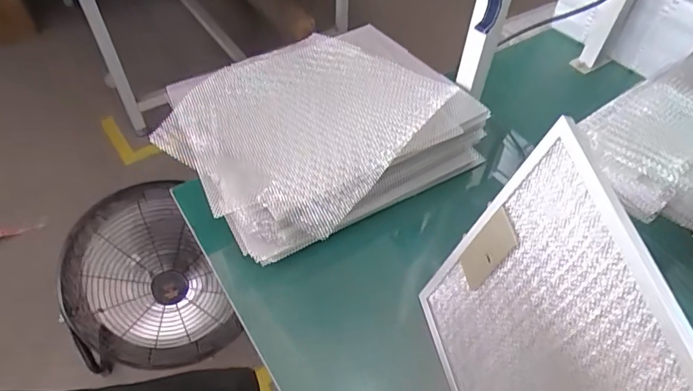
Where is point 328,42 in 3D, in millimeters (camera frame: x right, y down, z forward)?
(-29, -241, 735)

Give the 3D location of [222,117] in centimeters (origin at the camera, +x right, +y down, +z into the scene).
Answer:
(-16.0, -10.1, 60.5)

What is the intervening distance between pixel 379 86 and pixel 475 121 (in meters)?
0.143

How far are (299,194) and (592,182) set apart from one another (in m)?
0.304

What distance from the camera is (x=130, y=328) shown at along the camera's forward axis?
1.057 meters

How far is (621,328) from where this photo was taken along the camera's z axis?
0.295 m

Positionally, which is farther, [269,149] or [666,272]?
[666,272]

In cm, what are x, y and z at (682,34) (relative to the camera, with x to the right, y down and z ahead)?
(53.4, -25.6, 74.2)

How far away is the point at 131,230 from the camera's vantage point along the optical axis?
1027 millimetres

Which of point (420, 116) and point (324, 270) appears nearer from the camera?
point (420, 116)

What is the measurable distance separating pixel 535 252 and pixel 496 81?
20.36 inches

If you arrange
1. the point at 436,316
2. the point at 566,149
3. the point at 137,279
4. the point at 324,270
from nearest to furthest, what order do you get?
the point at 566,149 < the point at 436,316 < the point at 324,270 < the point at 137,279

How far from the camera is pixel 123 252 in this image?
3.342ft

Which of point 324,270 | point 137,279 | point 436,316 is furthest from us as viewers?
point 137,279

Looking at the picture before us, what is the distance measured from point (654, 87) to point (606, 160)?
0.130 meters

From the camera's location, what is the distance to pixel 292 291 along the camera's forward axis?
37.75 inches

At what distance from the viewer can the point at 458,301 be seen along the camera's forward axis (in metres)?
0.485

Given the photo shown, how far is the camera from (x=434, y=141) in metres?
0.598

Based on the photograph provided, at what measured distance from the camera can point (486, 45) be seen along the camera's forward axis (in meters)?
0.601

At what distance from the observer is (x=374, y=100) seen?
0.628 meters

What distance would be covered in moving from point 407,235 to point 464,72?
14.63 inches

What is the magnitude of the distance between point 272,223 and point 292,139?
11.8 centimetres

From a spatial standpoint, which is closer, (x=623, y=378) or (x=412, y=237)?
(x=623, y=378)
